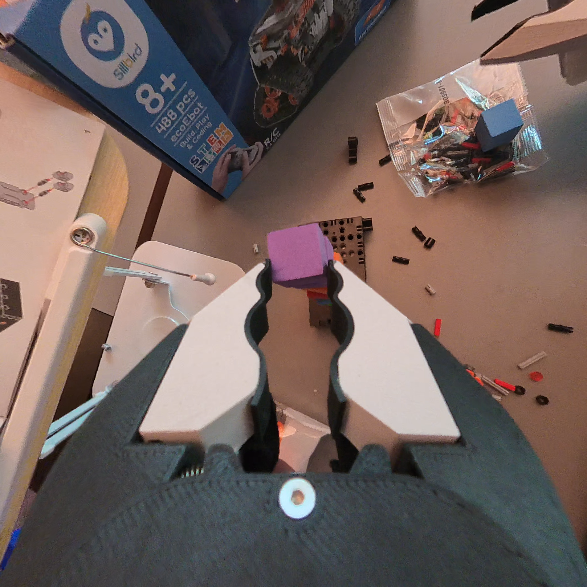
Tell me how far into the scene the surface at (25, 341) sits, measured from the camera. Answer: Around 17.4 centimetres.
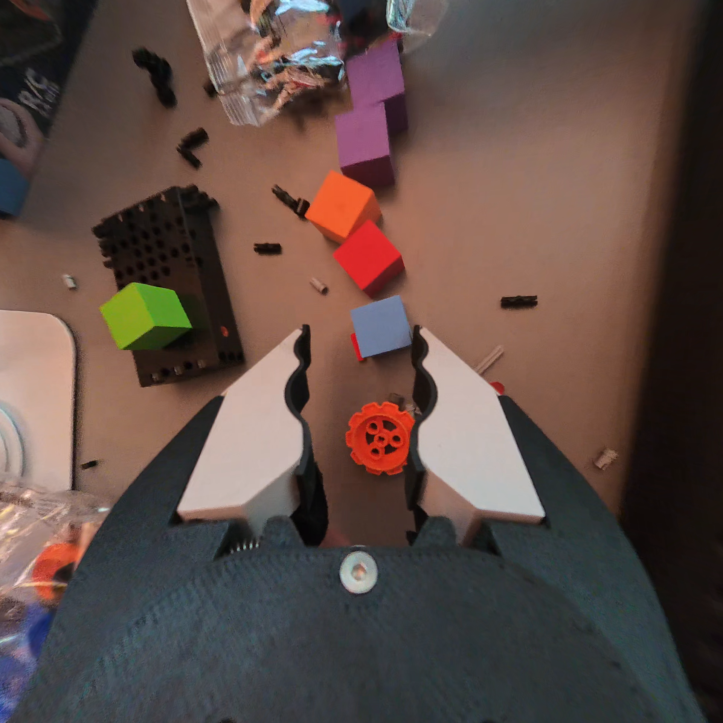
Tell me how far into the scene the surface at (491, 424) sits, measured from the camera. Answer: Around 8.1 centimetres.
